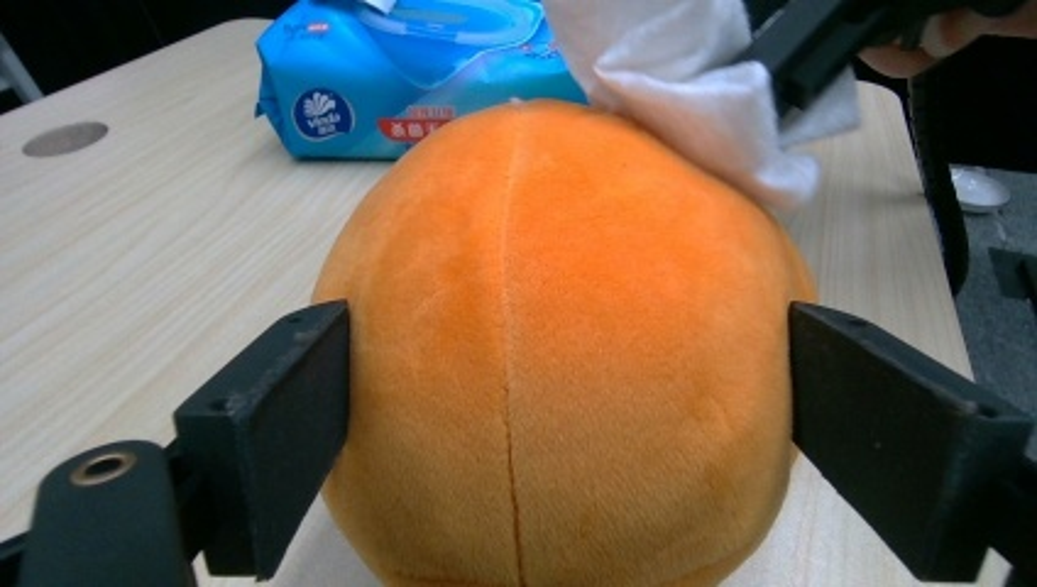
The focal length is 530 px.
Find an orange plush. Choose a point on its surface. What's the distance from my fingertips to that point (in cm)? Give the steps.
Where the fingertips would meet: at (541, 270), depth ≈ 10.8 cm
Orange plush: at (566, 280), depth ≈ 7.9 cm
Forward = object depth - fingertip depth = 7.9 - 10.8 = -2.9 cm
Right of the fingertips ≈ 0.2 cm
Down from the fingertips ≈ 0.3 cm
Straight-line distance = sqrt(forward^2 + right^2 + down^2) = sqrt((-2.9)^2 + 0.2^2 + 0.3^2) = 2.9 cm
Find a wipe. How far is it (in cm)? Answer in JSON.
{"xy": [649, 50], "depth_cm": 10.3}
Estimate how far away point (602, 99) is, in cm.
9.8
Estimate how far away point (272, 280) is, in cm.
24.1
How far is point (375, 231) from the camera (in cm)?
9.3
